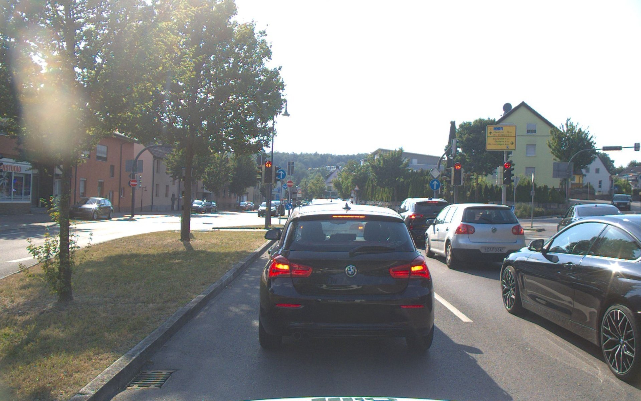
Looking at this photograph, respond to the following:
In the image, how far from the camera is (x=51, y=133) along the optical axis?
276 inches

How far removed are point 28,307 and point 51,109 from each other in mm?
2500

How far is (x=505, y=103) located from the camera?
75.5m

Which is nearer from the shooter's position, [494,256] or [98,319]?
[98,319]

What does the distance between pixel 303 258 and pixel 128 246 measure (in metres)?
12.4

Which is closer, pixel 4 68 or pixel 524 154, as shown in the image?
pixel 4 68

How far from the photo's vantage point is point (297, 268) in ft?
16.3

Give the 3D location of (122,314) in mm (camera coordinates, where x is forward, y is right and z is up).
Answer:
(6374, -2410, -1321)

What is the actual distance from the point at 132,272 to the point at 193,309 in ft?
12.2

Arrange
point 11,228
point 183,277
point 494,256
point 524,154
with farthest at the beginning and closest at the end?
point 524,154 → point 11,228 → point 494,256 → point 183,277

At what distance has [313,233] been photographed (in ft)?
20.3

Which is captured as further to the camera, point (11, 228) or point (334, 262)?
point (11, 228)

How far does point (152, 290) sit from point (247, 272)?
357cm

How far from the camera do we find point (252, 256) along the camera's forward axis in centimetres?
1336

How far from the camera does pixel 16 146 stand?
34.5 meters

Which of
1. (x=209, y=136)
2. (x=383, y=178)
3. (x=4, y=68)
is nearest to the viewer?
(x=4, y=68)

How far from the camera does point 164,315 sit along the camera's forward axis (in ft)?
21.2

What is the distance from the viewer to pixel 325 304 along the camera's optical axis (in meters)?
4.86

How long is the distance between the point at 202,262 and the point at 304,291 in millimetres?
7258

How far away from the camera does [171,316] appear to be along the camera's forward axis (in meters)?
6.33

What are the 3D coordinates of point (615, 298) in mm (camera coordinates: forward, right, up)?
(5045, 2709, -902)

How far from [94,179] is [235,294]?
139 feet

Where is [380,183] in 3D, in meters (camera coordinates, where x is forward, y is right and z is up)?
(62.24, 6.29, 1.48)
